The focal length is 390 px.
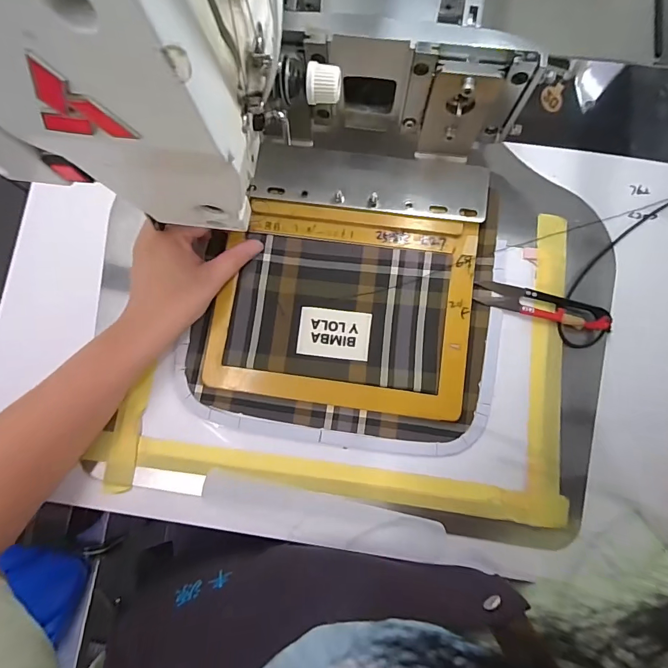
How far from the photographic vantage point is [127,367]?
11.56 inches

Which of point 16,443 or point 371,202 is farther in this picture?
point 371,202

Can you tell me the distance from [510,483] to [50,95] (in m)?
0.354

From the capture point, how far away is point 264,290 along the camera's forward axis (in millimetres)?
341

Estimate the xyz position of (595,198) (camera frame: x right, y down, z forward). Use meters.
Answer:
(0.227, -0.118, 0.340)

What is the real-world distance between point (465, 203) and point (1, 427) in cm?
37.7

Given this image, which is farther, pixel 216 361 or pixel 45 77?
pixel 216 361

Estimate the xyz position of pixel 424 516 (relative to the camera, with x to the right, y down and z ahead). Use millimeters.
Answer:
(71, 143, 307)

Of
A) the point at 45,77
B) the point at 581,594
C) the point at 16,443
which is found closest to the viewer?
the point at 45,77

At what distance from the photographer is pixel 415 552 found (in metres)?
0.301

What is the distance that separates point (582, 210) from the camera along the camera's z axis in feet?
1.114

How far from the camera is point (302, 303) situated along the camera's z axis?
338 millimetres

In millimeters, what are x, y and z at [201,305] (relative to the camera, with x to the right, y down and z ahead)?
(-107, -23, 316)

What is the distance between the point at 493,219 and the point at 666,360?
18.3 cm

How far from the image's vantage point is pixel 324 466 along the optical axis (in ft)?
1.031

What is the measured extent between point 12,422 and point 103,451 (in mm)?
80

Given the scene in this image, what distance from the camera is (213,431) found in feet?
1.051

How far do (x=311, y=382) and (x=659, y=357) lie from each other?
0.954ft

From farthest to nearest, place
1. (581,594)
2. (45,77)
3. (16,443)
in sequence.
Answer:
(581,594)
(16,443)
(45,77)

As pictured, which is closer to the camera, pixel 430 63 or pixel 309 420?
pixel 430 63

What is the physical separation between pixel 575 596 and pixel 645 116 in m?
0.411

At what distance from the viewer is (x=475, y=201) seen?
331 millimetres

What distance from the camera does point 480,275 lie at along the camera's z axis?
336 mm
